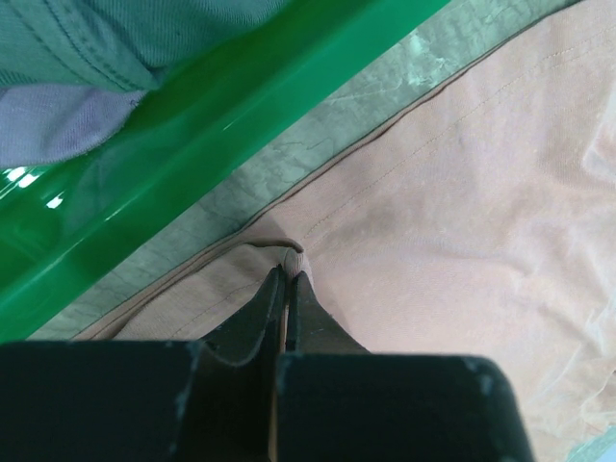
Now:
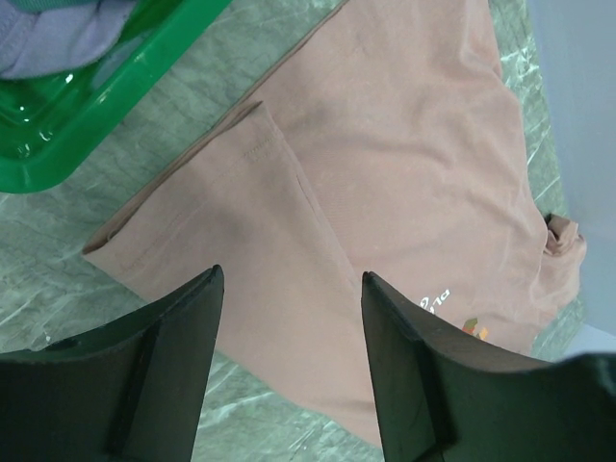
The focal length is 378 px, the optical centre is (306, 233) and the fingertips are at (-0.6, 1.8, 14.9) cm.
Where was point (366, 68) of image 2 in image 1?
[457, 163]
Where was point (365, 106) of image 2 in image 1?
[445, 208]
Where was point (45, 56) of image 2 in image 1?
[10, 146]
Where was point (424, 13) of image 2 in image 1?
[550, 100]
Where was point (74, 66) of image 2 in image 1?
[51, 160]
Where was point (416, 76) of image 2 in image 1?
[517, 173]
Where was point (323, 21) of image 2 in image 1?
[417, 103]
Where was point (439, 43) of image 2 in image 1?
[558, 139]
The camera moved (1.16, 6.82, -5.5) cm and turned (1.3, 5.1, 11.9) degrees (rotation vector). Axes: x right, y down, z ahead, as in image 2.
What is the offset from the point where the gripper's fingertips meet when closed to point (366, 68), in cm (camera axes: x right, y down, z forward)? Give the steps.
Match in image 1: (457, 163)
Lens distortion: small
Corrected for the turn = (457, 163) rotated by (-1.3, -5.1, -11.9) degrees = (403, 148)
Parallax in y = 148 - 68 = 80 px
Pixels from centre = 148 - 233 = -85 px
Depth = (focal length * move down - pixels from centre * move ahead) / parallax = (378 * 6.82 - (-85) * (-5.5)) / 80 = (2577.96 - 467.5) / 80 = 2110.46 / 80 = 26.4 cm
Right of the camera = (x - centre x) * depth / focal length = (366 - 306) * 26.4 / 378 = 4.2 cm
Down from the camera = (y - centre y) * depth / focal length = (68 - 233) * 26.4 / 378 = -11.5 cm
Offset = (right, down, depth) - fingertips = (4.2, -11.5, 26.4) - (-0.6, 1.8, 14.9) = (4.8, -13.3, 11.5) cm
Would closing now pinch that exact spot? no
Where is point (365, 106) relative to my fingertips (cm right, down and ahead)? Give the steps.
Match in image 1: (445, 208)
Lens distortion: small
Corrected for the turn = (445, 208) rotated by (-1.3, -5.1, -11.9) degrees = (401, 193)
Parallax in y = 193 - 106 = 87 px
Pixels from centre = 193 - 233 = -40 px
Depth = (focal length * move down - pixels from centre * move ahead) / parallax = (378 * 6.82 - (-40) * (-5.5)) / 87 = (2577.96 - 220) / 87 = 2357.96 / 87 = 27.1 cm
Right of the camera = (x - centre x) * depth / focal length = (365 - 306) * 27.1 / 378 = 4.2 cm
Down from the camera = (y - centre y) * depth / focal length = (106 - 233) * 27.1 / 378 = -9.1 cm
Offset = (right, down, depth) - fingertips = (4.2, -9.1, 27.1) - (-0.6, 1.8, 14.9) = (4.8, -10.9, 12.2) cm
Would closing now pinch that exact spot? no
